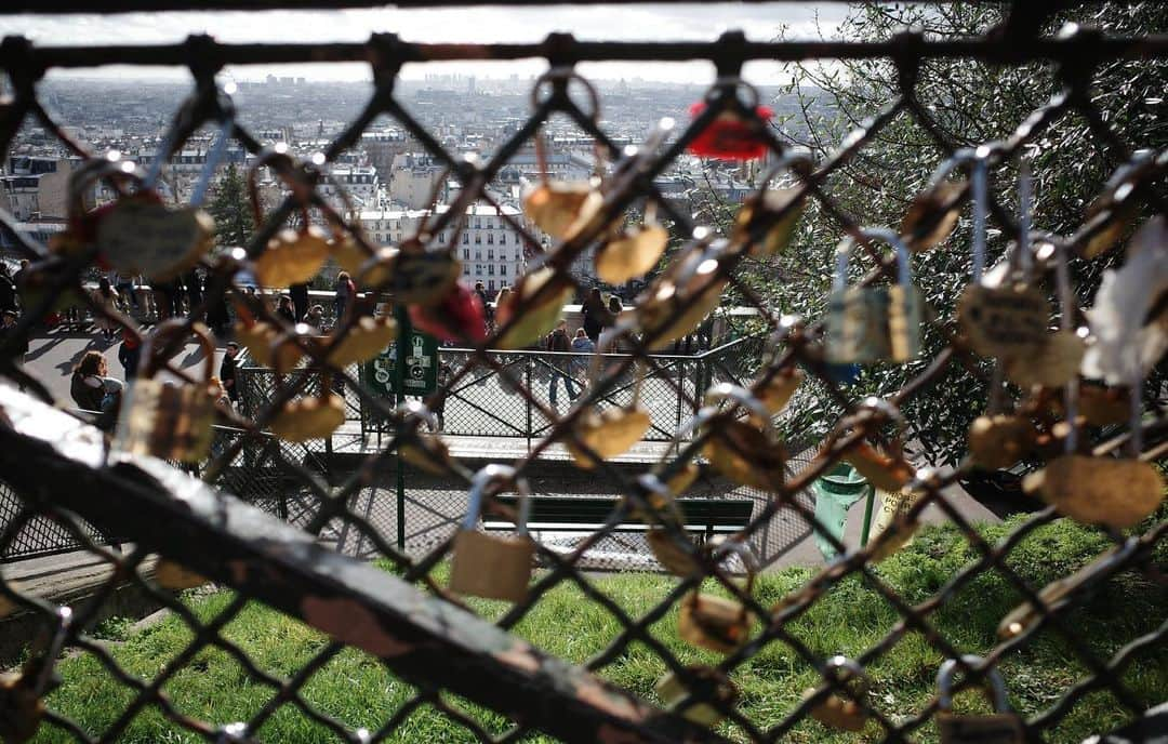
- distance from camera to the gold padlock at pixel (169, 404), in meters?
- I'd say 0.490 meters.
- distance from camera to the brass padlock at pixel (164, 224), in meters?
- I'd say 0.475 meters.
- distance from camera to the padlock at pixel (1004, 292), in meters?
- I'd say 0.482 meters.
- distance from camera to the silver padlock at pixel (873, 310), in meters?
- I'd say 0.497 meters.
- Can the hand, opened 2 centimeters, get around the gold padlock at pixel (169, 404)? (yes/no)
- No
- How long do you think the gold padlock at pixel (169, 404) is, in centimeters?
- That's around 5.8 centimeters.
